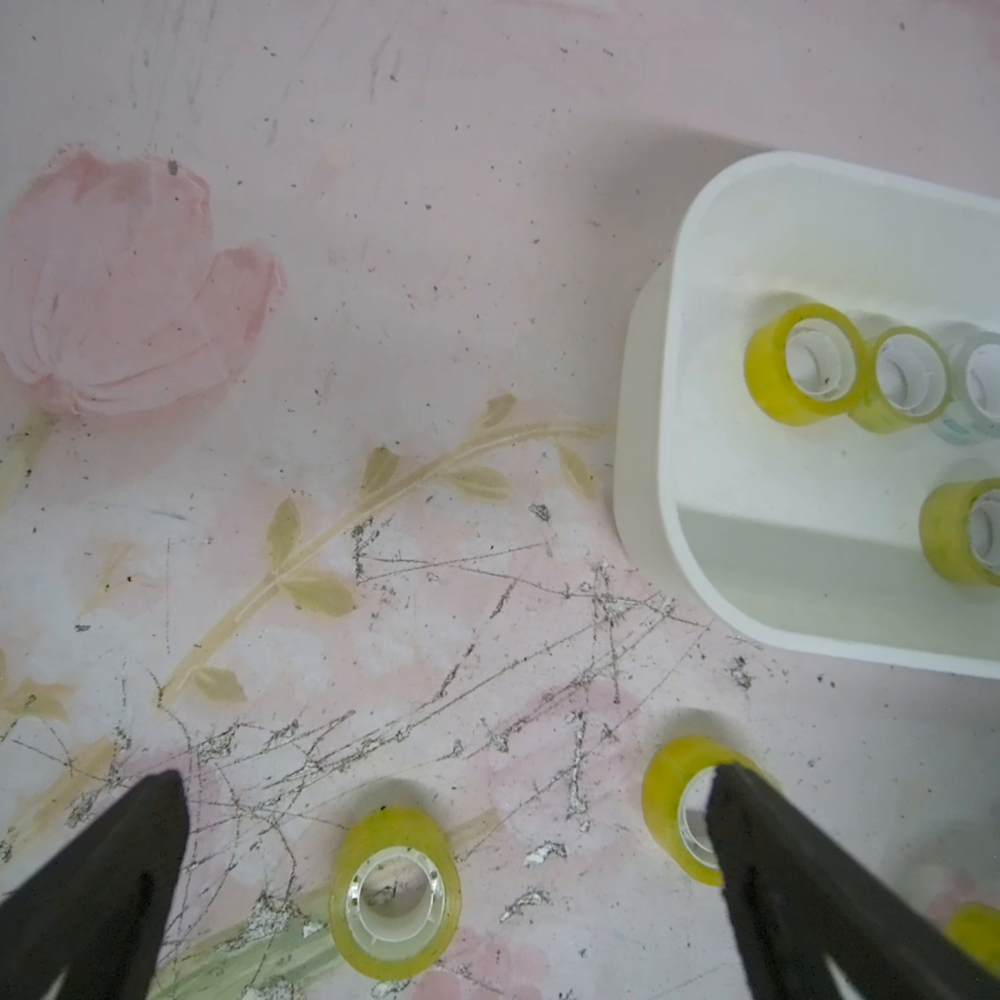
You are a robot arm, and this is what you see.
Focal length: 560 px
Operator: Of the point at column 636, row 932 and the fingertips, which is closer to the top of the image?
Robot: the fingertips
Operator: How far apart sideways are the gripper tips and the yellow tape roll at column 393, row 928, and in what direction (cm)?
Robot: left: 2.0 cm
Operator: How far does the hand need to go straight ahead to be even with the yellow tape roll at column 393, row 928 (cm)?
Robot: ~5.1 cm
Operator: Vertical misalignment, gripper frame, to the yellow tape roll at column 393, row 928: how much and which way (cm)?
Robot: down: 13.6 cm
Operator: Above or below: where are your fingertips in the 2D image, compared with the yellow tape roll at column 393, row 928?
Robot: above
